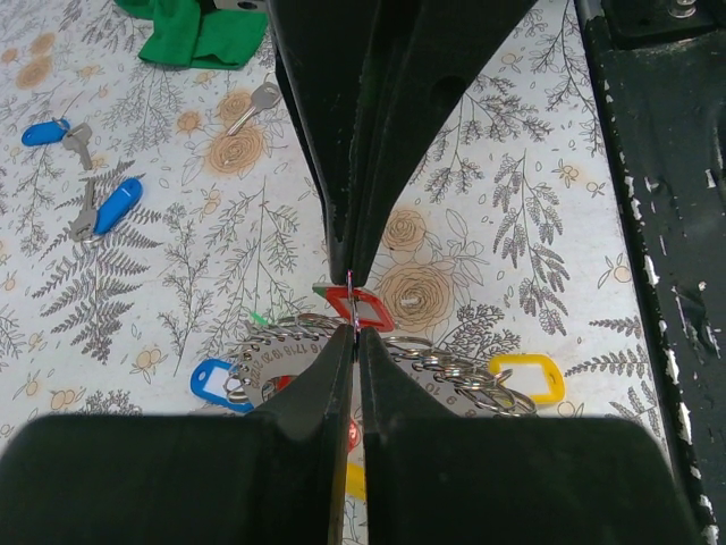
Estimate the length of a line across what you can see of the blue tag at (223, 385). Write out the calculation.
Physical size ≈ 2.1 cm
Opposite edges: (217, 404), (231, 366)
Apparent size = √((231 − 217)² + (404 − 366)²) = 40 px
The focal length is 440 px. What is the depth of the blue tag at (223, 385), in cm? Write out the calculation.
Distance from the camera = focal length × physical size ÷ apparent size = 440 × 2.1 ÷ 40 = 23.1 cm
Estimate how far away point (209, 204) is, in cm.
29.5
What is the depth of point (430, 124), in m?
0.103
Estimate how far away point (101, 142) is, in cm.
34.8
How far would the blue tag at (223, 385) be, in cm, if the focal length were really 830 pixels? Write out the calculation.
Distance from the camera = focal length × physical size ÷ apparent size = 830 × 2.1 ÷ 40 = 43.6 cm
